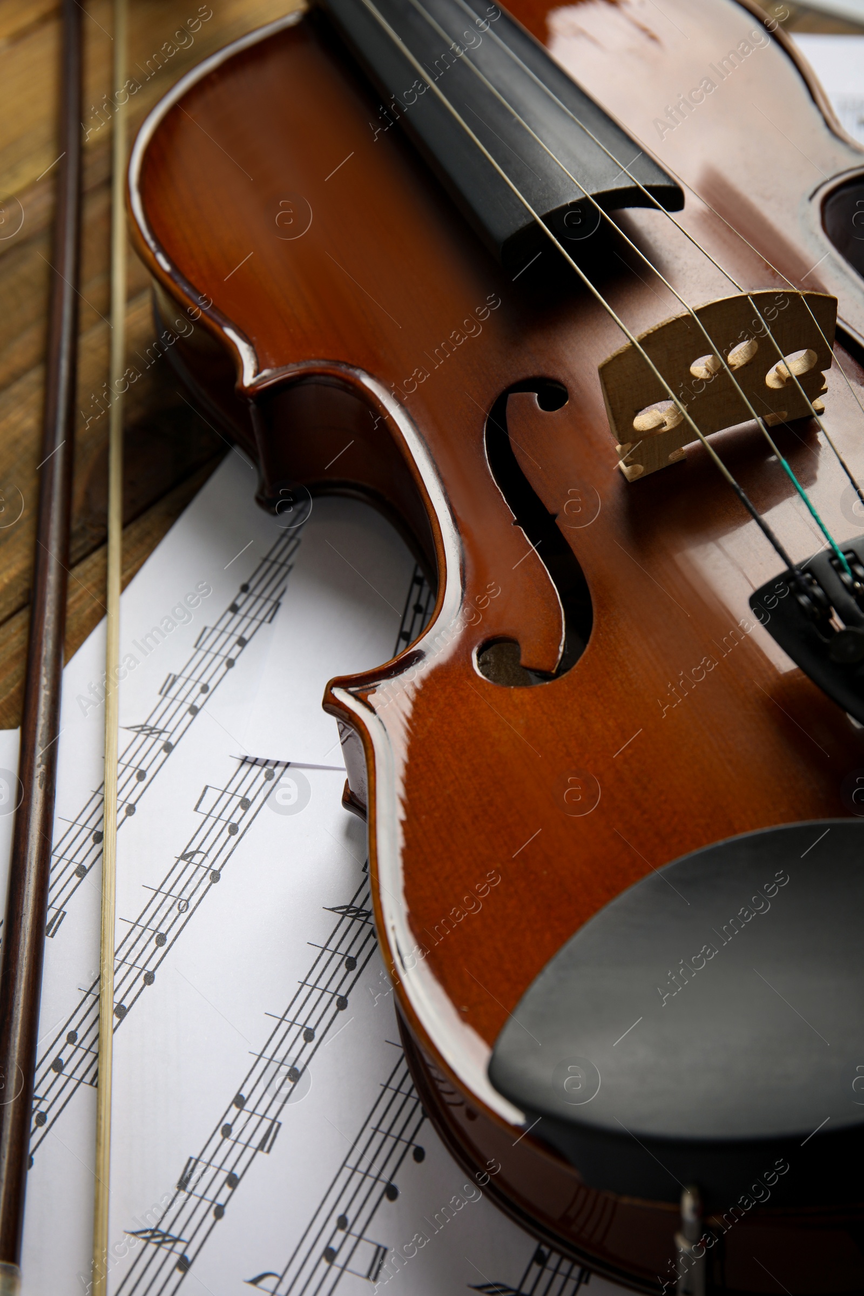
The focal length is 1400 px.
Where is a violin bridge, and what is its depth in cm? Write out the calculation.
Position in the image: (709, 377)
Opposite edges: (611, 424), (836, 318)
Apparent span = √((836 − 611)² + (424 − 318)²) = 249 px
Real span ≈ 4.0 cm
Depth = focal length × real span ÷ apparent span = 1400 × 4.0 ÷ 249 = 22.5 cm
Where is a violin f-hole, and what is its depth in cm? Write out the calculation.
Position in the image: (539, 539)
Opposite edges: (524, 381), (544, 682)
Apparent span = √((544 − 524)² + (682 − 381)²) = 302 px
Real span ≈ 5.0 cm
Depth = focal length × real span ÷ apparent span = 1400 × 5.0 ÷ 302 = 23.2 cm
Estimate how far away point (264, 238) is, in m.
0.280
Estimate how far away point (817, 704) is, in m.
0.208
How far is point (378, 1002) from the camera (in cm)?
25.2
